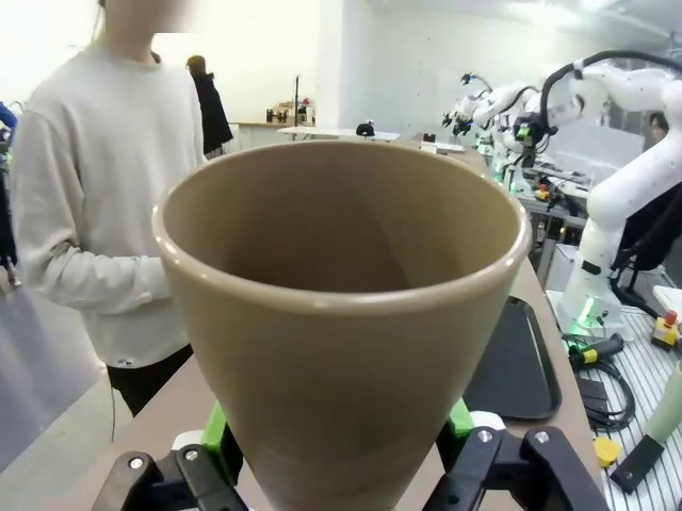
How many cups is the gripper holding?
The gripper is holding one cup.
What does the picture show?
A gripper holds a tan cup up close in a bright white room, with a person in a pale sweater on the left and white robot arms on the right.
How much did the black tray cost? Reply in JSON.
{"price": null, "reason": "The photo can't show what the tray cost."}
How far away from the viewer does the spot at pixel [555, 410] sit?
Its depth is about 44.8 centimetres.
Estimate how far from the lens the tan cup at [341, 320] is.
The camera is 5.1 centimetres from the tan cup at [341, 320].
How far is the spot at pixel [537, 59] from me, looking through this camera?
The spot at pixel [537, 59] sits about 401.6 centimetres away.
When you look at this picture and think about how far things are from the camera, which would you say is nearer, the spot at pixel [347, 479] or the spot at pixel [143, 202]?
The spot at pixel [347, 479], it seems.
